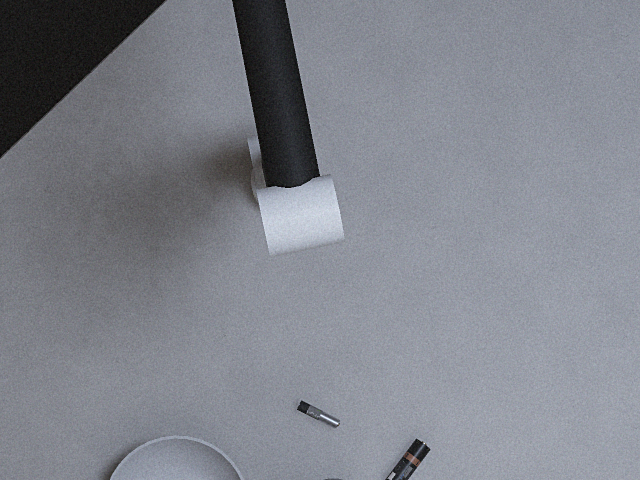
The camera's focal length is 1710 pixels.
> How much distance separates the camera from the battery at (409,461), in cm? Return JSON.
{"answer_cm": 170}
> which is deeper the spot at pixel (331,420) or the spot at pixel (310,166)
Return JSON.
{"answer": "spot at pixel (331,420)"}
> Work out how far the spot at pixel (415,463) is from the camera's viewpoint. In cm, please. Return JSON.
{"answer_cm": 170}
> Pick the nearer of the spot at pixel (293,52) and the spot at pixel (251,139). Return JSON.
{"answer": "spot at pixel (293,52)"}
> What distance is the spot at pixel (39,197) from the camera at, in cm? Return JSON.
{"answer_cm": 177}
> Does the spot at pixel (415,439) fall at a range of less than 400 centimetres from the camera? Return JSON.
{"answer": true}
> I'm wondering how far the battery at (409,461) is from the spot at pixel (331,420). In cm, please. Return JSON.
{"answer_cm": 9}
